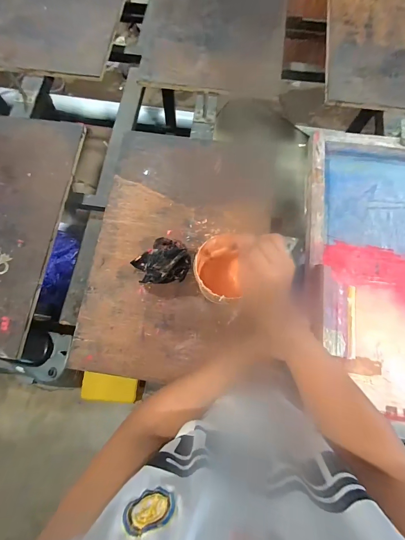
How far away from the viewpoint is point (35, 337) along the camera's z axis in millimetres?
1271

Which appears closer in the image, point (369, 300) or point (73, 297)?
point (369, 300)

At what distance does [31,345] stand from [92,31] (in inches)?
49.94

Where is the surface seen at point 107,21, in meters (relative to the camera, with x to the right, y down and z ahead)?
(-0.314, -0.812, 0.887)

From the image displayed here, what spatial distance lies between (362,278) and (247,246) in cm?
38.3

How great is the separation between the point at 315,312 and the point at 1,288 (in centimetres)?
68.2

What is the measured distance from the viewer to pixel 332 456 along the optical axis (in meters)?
0.323

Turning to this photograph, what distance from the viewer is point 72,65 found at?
0.921m

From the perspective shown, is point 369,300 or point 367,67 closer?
point 369,300

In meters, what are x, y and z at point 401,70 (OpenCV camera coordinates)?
(0.558, -0.565, 0.814)

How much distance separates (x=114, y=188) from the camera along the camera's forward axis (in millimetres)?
687

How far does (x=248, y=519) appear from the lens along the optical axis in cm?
23.0

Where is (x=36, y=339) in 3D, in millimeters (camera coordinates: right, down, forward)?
(-787, 325, 1279)

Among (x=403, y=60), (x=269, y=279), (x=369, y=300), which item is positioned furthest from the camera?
(x=403, y=60)

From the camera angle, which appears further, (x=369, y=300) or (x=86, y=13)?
(x=86, y=13)

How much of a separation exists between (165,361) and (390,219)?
0.620 m

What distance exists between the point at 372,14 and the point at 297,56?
857 millimetres

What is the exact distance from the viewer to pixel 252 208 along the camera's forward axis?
681 mm

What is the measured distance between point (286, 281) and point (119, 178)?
51.0 centimetres

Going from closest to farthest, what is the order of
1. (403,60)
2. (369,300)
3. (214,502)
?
1. (214,502)
2. (369,300)
3. (403,60)

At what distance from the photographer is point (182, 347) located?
1.958ft

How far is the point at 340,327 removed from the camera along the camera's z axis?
57.2cm

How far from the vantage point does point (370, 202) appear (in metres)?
0.698
